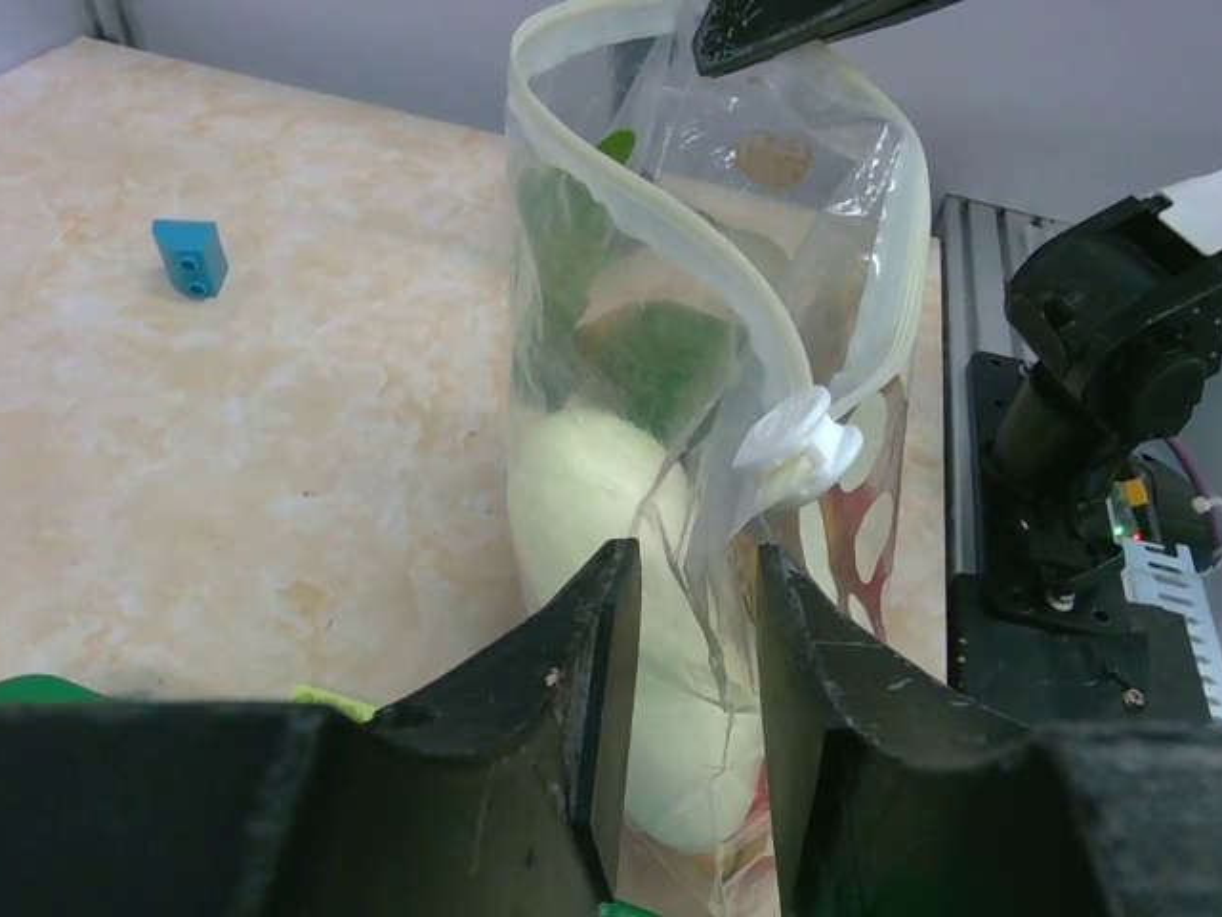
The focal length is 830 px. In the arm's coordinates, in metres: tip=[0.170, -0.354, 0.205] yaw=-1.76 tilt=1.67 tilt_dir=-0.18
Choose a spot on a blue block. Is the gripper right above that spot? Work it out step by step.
Blue block: at (186, 237)
Spot straight below the gripper: (628, 910)
Gap right in the picture ≈ -0.265 m
Gap up in the picture ≈ 0.314 m
Picture right, in the arm's axes = (cos(yaw), sin(yaw)) = (cos(-1.76), sin(-1.76)) = (-0.188, -0.982)
Picture up, in the arm's axes = (-sin(yaw), cos(yaw)) = (0.982, -0.188)
Move = gap right × picture right + gap up × picture up = -0.265 × (-0.188, -0.982) + 0.314 × (0.982, -0.188) = (0.358, 0.201) m
Target = tip + move = (0.170, -0.354) + (0.358, 0.201) = (0.528, -0.153) m
Length of the move = √(0.358² + 0.201²) = 0.411 m
Lined up (within 0.02 m)? 0.411 ≥ 0.02, so no
